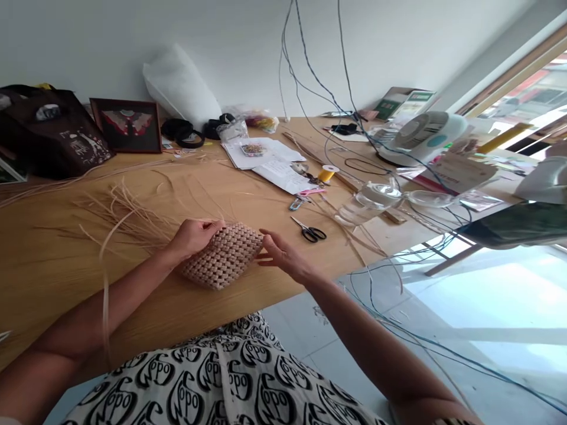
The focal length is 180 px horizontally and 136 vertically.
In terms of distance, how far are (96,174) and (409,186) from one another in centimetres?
119.3

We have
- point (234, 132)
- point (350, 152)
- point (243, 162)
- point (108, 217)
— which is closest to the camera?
point (108, 217)

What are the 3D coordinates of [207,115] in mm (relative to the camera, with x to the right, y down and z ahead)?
(-377, -670, 880)

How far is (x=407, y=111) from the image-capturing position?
1.903 metres

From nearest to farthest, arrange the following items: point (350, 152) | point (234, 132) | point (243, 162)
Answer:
point (243, 162) < point (234, 132) < point (350, 152)

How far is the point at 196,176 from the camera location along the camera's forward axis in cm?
57.6

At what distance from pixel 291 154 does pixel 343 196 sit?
33.8cm

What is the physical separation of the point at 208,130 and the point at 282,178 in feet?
1.705

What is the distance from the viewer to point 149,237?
0.351 metres

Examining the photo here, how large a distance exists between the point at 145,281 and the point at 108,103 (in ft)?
2.649

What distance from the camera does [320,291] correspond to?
0.310 metres

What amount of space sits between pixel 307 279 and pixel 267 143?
0.857 m

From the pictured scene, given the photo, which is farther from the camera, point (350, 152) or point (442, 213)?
point (350, 152)

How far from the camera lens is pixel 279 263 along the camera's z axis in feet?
1.020

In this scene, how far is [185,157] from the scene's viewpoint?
0.644 m

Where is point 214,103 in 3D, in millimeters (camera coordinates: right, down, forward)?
(-351, -767, 907)

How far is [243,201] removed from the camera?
56.4cm

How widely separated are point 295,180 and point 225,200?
298mm

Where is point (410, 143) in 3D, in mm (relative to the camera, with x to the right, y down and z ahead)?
(532, -411, 1054)

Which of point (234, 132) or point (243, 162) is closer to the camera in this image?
point (243, 162)

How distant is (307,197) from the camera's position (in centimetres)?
67.4

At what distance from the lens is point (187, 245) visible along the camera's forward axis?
9.73 inches
